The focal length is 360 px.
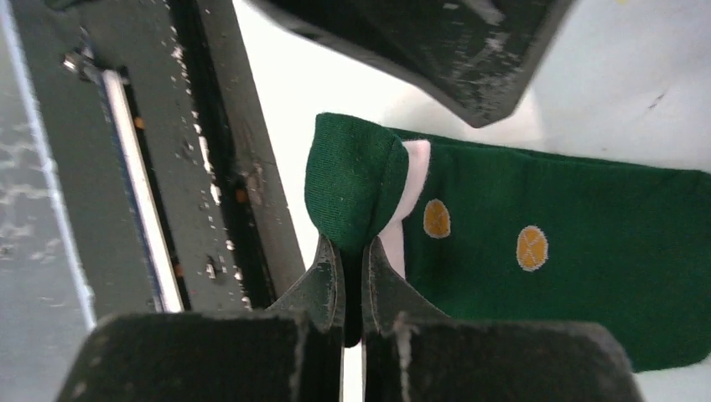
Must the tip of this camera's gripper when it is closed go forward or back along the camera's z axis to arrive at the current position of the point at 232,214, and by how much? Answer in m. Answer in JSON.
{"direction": "forward", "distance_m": 0.060}

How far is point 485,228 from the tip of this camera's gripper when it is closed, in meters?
0.057

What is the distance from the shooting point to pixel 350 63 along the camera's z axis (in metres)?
0.176

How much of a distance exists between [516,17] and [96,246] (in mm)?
266

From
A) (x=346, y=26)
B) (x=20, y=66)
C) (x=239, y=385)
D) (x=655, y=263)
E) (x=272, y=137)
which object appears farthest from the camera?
(x=20, y=66)

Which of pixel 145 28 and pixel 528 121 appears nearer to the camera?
pixel 528 121

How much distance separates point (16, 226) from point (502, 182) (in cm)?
32.0

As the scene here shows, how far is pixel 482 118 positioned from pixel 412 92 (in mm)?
75

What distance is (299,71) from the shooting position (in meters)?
0.185

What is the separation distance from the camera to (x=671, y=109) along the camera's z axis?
13.9 centimetres

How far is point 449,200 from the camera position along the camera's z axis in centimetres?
15.9

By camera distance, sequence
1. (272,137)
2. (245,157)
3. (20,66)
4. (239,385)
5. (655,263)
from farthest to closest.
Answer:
(20,66) → (245,157) → (272,137) → (655,263) → (239,385)

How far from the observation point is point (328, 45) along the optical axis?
0.070 meters

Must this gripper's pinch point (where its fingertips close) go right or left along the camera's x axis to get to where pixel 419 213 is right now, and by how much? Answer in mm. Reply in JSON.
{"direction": "right", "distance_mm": 29}

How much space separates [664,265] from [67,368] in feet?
1.167

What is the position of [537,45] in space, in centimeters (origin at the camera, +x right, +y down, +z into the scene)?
(3.8, -3.3, 7.5)

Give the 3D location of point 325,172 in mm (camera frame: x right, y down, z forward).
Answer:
(-12, -10, 127)

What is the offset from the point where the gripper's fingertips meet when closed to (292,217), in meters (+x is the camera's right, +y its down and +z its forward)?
(-0.034, -0.008, 0.043)

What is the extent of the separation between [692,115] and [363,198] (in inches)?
5.18

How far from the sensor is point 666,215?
13.8 centimetres

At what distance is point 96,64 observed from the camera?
219 millimetres

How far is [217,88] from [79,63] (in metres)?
0.090

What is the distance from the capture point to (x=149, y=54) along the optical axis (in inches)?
8.23

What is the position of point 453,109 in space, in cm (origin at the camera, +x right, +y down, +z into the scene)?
(2.5, -2.5, 9.7)

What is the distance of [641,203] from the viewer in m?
0.140

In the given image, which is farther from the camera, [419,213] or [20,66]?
[20,66]
